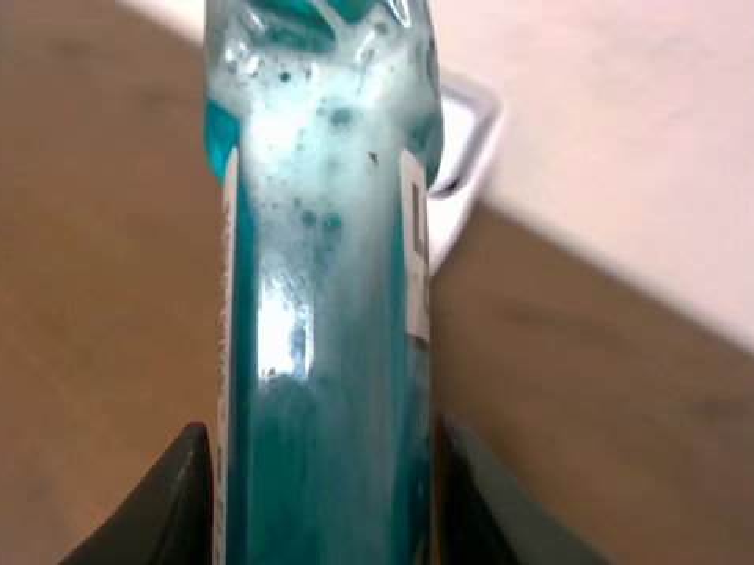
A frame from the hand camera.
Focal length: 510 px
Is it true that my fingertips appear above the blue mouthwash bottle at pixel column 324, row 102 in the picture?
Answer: no
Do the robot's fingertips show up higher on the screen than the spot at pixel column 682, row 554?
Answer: yes
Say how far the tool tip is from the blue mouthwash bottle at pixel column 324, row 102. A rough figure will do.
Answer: 6 cm
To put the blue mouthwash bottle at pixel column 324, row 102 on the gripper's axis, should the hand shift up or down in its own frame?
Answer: up
